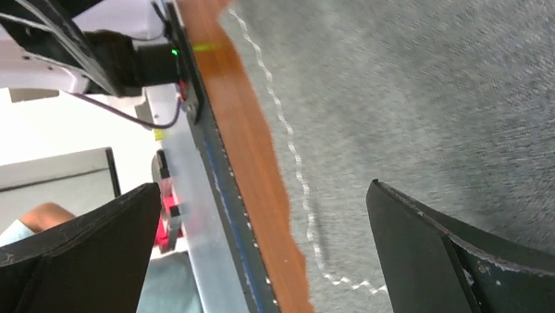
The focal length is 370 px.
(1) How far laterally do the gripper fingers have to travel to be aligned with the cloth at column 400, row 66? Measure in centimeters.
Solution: Right 6.2 cm
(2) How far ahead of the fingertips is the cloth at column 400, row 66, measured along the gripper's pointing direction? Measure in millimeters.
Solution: Roughly 52 mm
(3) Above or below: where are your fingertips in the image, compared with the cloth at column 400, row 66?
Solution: Below
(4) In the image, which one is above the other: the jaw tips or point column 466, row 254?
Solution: The jaw tips
